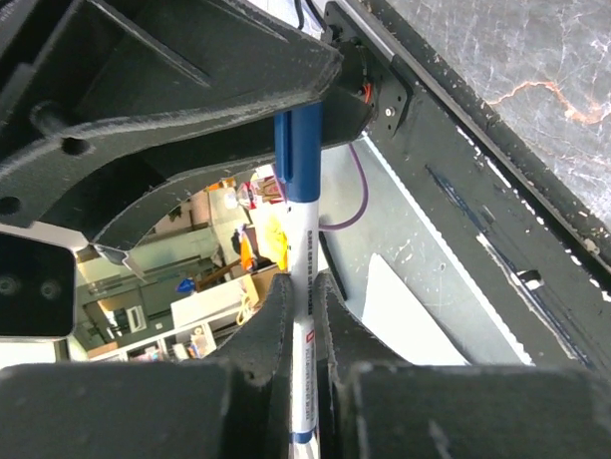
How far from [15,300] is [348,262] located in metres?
0.596

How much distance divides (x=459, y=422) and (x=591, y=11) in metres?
0.335

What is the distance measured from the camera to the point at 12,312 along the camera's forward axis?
16.9cm

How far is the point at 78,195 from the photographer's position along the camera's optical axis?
0.548 ft

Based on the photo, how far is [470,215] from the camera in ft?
1.397

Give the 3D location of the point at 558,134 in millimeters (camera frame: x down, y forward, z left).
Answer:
(-71, 317, -189)

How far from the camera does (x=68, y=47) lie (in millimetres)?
129

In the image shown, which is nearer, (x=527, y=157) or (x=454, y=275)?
(x=527, y=157)

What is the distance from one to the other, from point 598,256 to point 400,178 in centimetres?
23.9

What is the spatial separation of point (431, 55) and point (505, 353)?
1.009ft

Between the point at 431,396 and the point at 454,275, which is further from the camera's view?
the point at 454,275

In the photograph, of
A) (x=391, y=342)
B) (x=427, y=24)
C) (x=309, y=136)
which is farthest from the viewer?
(x=391, y=342)

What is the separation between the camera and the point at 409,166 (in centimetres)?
49.6

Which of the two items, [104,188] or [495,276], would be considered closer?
[104,188]

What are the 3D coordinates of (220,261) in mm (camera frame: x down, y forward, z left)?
(408, 5452, 1064)

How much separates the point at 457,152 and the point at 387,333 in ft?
1.126

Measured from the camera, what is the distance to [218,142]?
0.155 meters

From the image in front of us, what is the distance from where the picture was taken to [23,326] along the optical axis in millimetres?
171

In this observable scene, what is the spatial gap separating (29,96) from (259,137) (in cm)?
7.0

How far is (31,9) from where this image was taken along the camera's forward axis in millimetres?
132

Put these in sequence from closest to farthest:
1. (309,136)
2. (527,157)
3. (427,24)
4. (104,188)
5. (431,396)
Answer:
(431,396), (309,136), (104,188), (527,157), (427,24)

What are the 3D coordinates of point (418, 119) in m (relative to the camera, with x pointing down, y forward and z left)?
(-0.118, 0.460, -0.121)

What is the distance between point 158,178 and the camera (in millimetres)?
166
